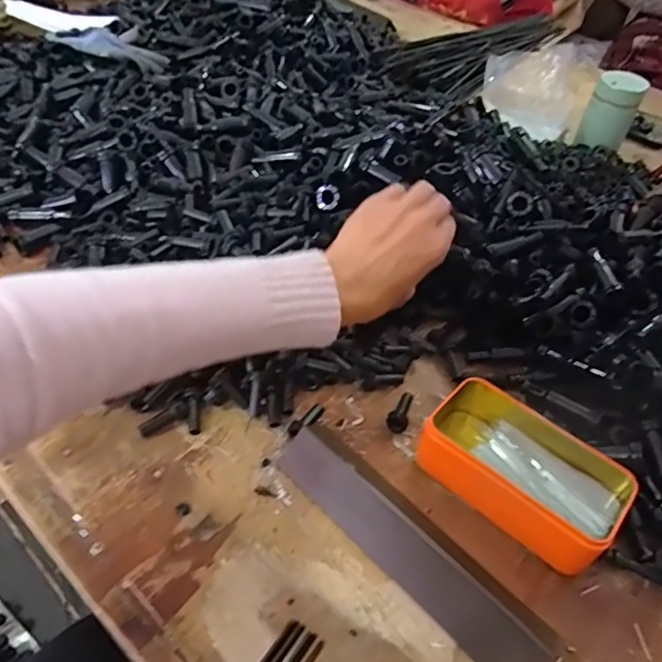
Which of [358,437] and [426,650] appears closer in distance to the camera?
[426,650]

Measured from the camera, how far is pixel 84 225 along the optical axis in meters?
0.600

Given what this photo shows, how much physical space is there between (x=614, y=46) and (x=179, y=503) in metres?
2.117

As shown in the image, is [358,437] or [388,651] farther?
[358,437]

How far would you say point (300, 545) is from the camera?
397 millimetres

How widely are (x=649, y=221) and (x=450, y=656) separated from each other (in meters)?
0.445

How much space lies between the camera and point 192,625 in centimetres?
35.6

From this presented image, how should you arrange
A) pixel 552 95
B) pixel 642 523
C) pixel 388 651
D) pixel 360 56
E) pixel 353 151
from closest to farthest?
pixel 388 651
pixel 642 523
pixel 353 151
pixel 552 95
pixel 360 56

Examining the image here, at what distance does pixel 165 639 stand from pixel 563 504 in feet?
0.945

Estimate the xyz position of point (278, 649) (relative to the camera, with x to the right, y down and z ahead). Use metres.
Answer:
(-0.027, 0.165, 0.290)

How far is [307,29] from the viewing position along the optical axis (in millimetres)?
904

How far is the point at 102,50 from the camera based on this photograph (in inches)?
32.40

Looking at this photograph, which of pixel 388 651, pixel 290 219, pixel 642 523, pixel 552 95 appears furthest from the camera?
pixel 552 95

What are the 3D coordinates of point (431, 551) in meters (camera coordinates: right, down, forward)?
(0.069, 0.151, 0.384)

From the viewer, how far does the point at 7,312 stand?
0.282 meters

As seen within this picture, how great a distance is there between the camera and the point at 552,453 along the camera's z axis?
437 millimetres

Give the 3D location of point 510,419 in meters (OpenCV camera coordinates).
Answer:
(0.148, 0.073, 0.458)

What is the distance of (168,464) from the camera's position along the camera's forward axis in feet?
1.419

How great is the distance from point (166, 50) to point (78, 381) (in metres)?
0.741

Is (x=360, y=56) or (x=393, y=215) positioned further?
(x=360, y=56)

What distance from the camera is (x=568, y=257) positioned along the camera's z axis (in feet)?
1.773

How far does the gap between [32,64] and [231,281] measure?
682mm
